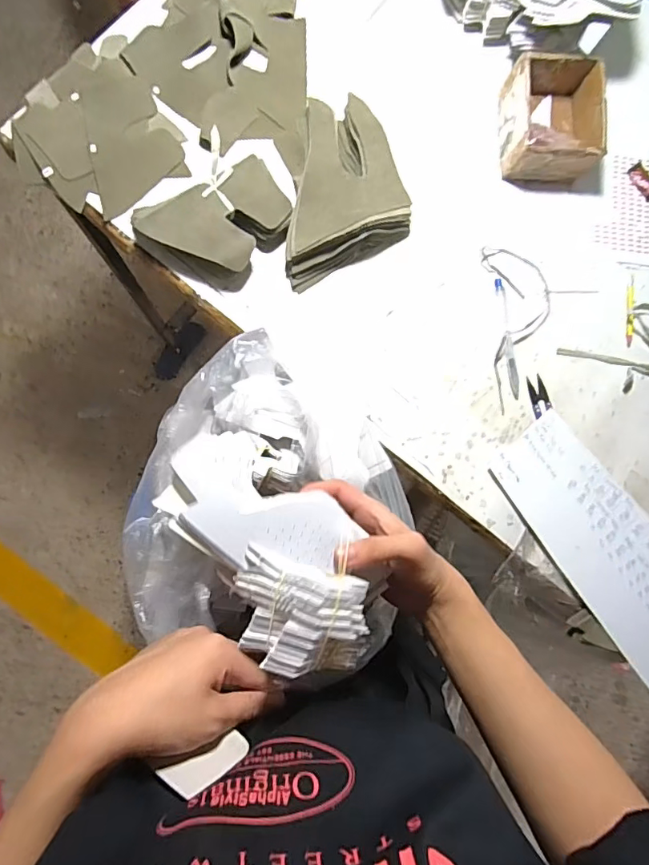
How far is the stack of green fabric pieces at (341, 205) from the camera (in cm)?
57.1
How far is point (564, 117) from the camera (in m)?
0.57
